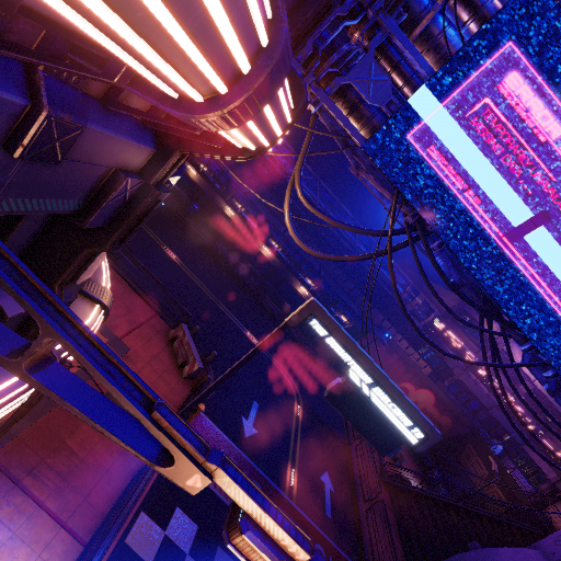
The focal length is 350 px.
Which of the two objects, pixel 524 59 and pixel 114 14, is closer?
pixel 114 14

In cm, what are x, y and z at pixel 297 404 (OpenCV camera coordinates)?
(105, 796, 2215)

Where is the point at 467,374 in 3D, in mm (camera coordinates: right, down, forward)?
(17790, 9013, 33883)

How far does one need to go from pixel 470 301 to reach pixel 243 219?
2570 centimetres

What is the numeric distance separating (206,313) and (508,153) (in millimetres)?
16892

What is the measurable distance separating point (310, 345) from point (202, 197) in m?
17.3

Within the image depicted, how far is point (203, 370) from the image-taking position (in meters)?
16.3

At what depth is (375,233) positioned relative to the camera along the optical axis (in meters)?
10.5

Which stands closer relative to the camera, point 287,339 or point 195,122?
point 195,122

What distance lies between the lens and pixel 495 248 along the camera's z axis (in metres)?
9.26

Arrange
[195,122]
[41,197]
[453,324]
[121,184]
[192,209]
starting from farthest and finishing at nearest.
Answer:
[453,324], [192,209], [121,184], [41,197], [195,122]

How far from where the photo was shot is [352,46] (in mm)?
9579

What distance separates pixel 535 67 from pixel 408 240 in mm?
4673

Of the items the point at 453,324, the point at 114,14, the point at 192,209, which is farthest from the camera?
the point at 453,324

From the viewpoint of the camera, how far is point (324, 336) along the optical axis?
373 inches

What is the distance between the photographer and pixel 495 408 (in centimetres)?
3384

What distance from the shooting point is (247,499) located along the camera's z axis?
5.42 ft

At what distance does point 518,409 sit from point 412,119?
34.9 m

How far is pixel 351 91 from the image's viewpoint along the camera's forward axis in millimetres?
9563

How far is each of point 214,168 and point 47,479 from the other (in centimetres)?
2846

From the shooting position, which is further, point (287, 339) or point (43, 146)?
point (287, 339)

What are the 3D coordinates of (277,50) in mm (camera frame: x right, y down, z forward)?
(-19, -1243, 1947)

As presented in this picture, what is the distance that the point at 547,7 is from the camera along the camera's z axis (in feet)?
23.9
